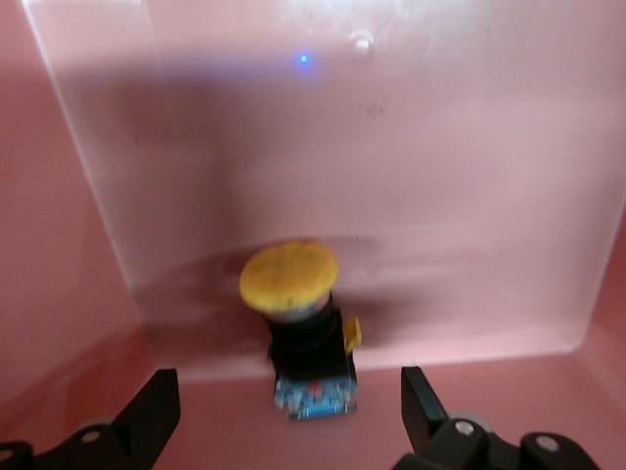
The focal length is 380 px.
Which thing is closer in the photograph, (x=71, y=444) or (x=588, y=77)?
(x=71, y=444)

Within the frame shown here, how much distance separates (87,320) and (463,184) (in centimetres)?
16.3

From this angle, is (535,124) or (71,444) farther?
(535,124)

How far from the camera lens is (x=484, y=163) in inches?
5.92

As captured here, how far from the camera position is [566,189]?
156 mm

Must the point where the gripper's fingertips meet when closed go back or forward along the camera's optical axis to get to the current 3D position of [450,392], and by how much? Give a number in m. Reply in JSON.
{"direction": "forward", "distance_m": 0.021}

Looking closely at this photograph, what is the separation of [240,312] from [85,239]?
0.074 meters

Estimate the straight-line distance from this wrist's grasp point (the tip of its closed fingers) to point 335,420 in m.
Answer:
0.036

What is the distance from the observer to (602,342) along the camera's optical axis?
0.174m

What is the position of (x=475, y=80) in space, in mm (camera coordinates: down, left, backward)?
(-56, -58, -136)

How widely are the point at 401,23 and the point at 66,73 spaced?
4.69 inches

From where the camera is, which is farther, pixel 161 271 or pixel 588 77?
pixel 161 271

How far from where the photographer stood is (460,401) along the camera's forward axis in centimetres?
18.0

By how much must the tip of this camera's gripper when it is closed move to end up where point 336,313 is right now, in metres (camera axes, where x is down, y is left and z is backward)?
(-0.024, -0.021, -0.011)

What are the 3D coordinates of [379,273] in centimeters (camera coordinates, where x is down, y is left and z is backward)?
(1.7, -2.9, -17.3)

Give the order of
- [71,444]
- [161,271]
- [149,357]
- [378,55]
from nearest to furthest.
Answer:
[71,444] → [378,55] → [161,271] → [149,357]

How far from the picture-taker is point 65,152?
14.4cm

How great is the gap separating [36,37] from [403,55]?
12.7cm

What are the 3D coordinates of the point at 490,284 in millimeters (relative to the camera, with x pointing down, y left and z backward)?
(22, -82, -177)

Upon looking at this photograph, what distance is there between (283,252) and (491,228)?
0.091 metres

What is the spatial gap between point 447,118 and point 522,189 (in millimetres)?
46

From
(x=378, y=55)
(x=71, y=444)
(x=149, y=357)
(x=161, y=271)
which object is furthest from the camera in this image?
(x=149, y=357)

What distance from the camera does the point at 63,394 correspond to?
0.461 feet

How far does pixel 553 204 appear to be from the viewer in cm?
15.9

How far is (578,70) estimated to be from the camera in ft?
0.443

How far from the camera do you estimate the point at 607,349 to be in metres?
0.170

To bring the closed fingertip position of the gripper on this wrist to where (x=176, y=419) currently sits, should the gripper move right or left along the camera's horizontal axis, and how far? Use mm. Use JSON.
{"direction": "left", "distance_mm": 44}
